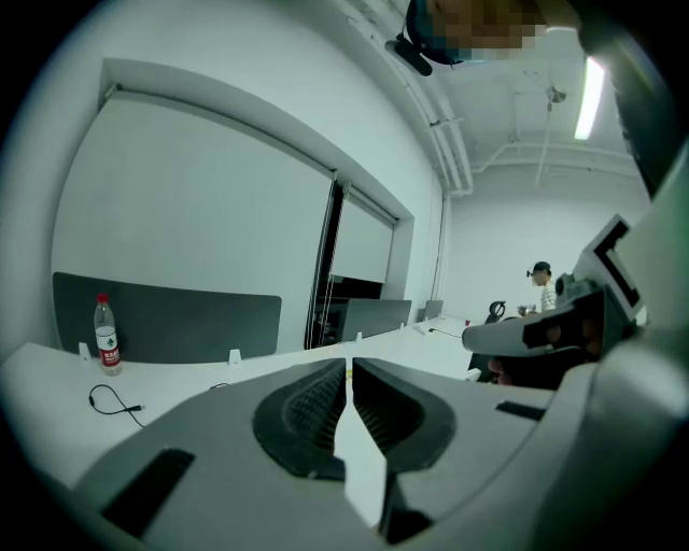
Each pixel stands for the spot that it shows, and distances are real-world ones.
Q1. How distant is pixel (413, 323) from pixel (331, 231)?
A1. approx 135 centimetres

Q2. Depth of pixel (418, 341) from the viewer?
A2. Depth: 102 centimetres.

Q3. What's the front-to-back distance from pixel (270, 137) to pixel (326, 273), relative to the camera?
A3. My estimate is 44 centimetres.

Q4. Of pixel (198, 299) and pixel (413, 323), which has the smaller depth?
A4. Pixel (198, 299), I think.

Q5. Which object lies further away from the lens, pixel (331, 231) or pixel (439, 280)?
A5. Pixel (439, 280) is the more distant one.

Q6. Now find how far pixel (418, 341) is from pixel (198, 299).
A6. 119 centimetres or so.

